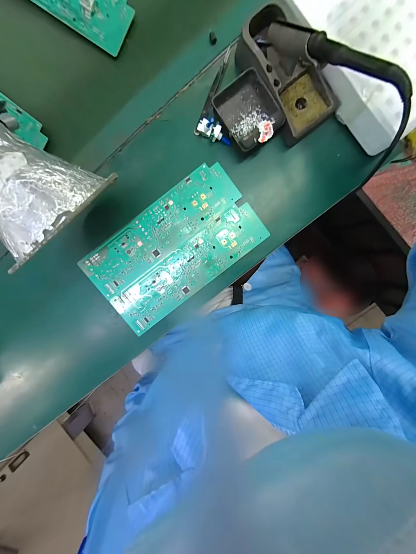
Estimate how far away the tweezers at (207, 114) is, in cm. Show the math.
Edge pixels: (230, 44), (221, 141)
Real size across the line of sight: about 15.3 cm
Apparent size = sqrt((230 - 221)^2 + (141 - 44)^2) = 97 px
Focal length: about 190 px
Distance from the camera = focal length * real size / apparent size = 190 * 15.3 / 97 = 30.0 cm
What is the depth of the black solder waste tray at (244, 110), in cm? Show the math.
Edge pixels: (236, 78), (273, 133)
Real size across the line of sight: about 10.2 cm
Apparent size = sqrt((273 - 236)^2 + (133 - 78)^2) = 66 px
Distance from the camera = focal length * real size / apparent size = 190 * 10.2 / 66 = 29.4 cm
